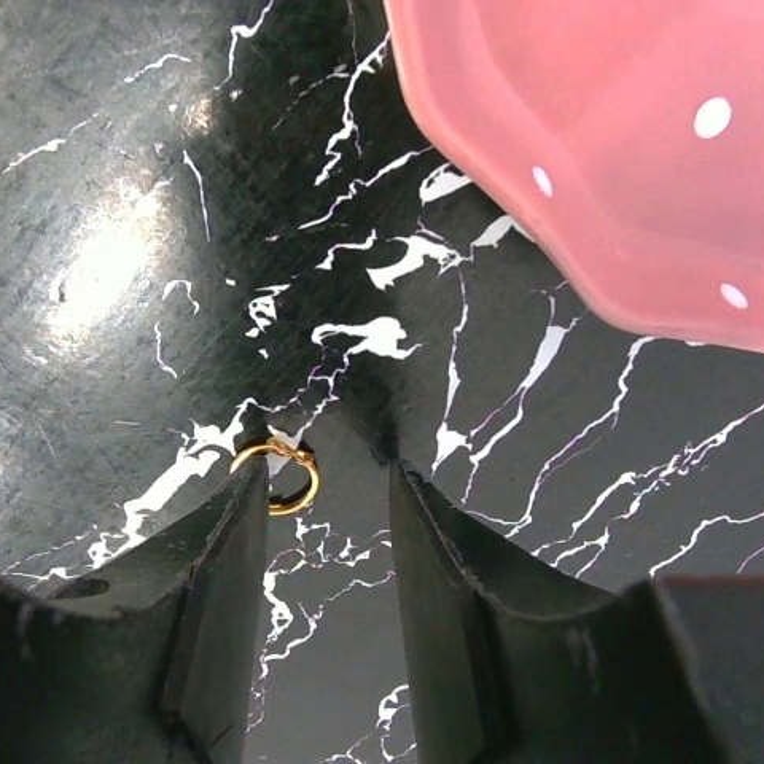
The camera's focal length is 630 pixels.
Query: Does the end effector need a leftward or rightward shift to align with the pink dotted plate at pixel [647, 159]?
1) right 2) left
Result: 1)
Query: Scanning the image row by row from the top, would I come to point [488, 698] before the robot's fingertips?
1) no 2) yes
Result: 1)
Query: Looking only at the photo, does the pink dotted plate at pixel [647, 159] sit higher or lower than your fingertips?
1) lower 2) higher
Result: 2)
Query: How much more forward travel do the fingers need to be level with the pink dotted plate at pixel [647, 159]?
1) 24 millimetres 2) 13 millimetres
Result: 1)
